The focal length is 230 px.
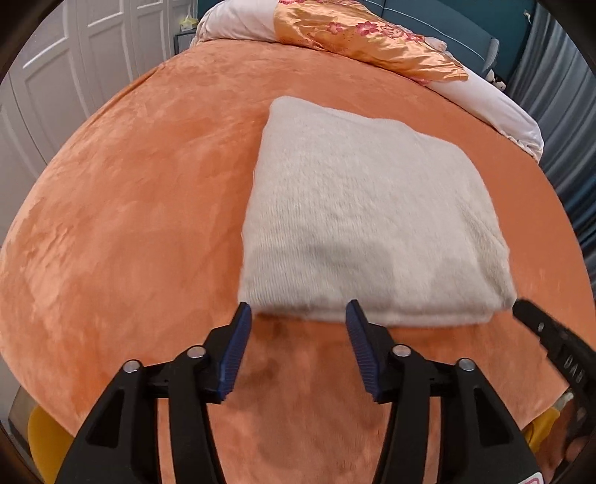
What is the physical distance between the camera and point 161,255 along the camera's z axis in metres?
0.172

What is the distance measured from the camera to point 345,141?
6.83 inches

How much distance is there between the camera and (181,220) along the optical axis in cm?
19.1

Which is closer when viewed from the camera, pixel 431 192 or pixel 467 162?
pixel 431 192

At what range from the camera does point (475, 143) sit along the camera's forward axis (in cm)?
41.9

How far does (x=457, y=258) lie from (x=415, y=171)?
0.085 m

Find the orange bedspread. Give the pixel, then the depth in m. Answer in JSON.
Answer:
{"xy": [130, 223], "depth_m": 0.181}

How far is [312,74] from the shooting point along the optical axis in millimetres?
427

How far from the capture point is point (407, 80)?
1.889ft

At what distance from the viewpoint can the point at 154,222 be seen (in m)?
0.186

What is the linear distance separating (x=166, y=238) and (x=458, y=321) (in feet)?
0.890

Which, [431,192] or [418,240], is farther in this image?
[431,192]

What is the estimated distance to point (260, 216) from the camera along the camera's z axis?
14.5 cm

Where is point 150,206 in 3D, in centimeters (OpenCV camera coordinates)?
(-14.9, -4.3, 19.3)

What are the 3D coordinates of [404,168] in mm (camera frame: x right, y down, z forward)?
(91, -70, 176)

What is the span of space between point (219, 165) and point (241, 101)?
0.170 metres

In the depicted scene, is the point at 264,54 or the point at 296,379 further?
the point at 264,54

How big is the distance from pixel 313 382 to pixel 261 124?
0.306 meters
